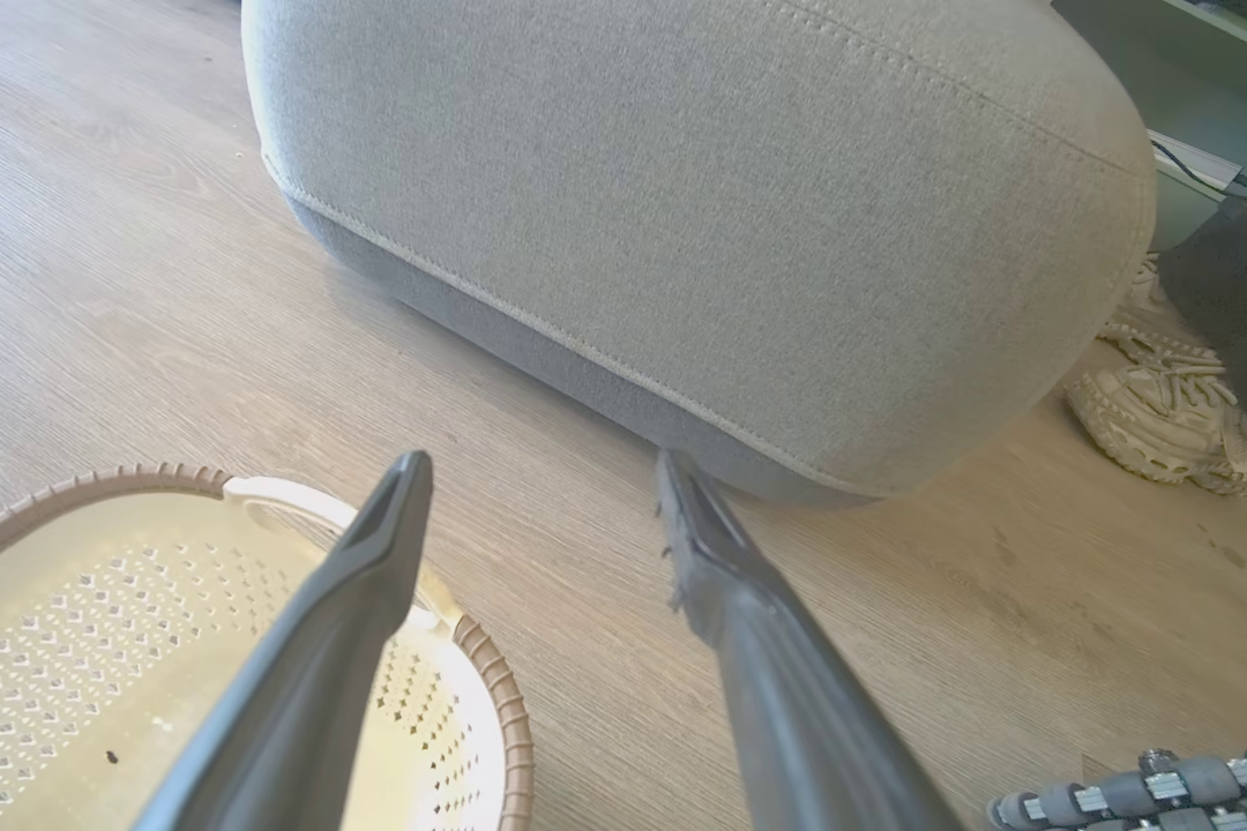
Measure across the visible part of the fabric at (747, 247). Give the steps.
Real size: about 44.8 cm
Edge pixels: (379, 247), (1143, 247)
Apparent size = 1143 - 379 = 764 px
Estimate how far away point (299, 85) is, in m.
0.36
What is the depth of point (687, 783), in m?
0.35
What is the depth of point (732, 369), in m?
0.35
